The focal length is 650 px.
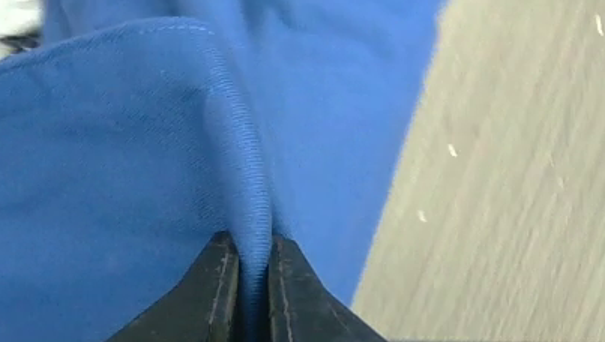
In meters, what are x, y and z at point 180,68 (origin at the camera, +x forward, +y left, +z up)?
(0.144, 0.027, 0.023)

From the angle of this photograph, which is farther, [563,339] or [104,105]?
[563,339]

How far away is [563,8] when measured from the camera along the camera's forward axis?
1.045 feet

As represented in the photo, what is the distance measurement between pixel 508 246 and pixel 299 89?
142mm

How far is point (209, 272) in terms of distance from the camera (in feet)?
0.381

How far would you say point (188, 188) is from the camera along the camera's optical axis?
156 millimetres

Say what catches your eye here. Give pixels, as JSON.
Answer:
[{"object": "blue cloth wrap", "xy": [2, 198]}]

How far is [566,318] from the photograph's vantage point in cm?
32.4

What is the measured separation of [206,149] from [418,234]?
0.184 meters

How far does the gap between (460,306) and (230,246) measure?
21.1cm

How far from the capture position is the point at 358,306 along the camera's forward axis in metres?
0.309

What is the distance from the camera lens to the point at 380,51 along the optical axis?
0.262 m

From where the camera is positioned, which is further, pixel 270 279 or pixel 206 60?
pixel 206 60

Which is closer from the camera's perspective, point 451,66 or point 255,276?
point 255,276

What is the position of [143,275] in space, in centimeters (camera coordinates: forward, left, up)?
(17.0, 4.3, -2.8)

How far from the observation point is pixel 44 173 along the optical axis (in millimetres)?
172

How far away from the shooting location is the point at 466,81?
31.3 centimetres

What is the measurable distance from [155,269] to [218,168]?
4.1cm
